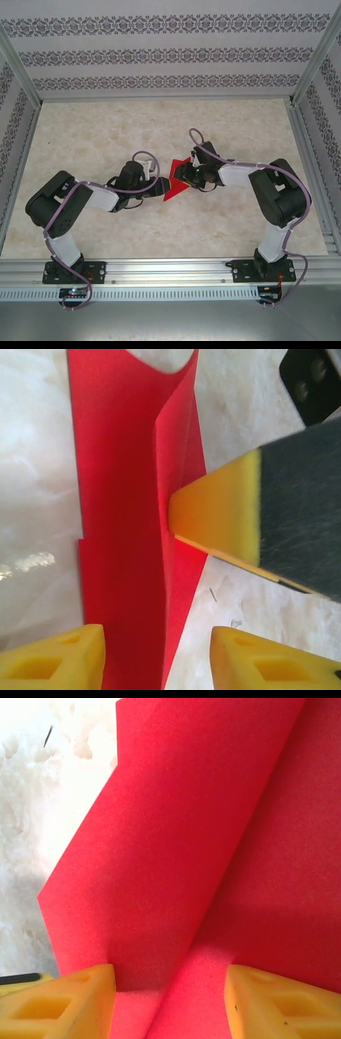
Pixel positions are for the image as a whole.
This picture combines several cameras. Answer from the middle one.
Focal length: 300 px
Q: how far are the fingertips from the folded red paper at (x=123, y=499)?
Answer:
Approximately 5.4 cm.
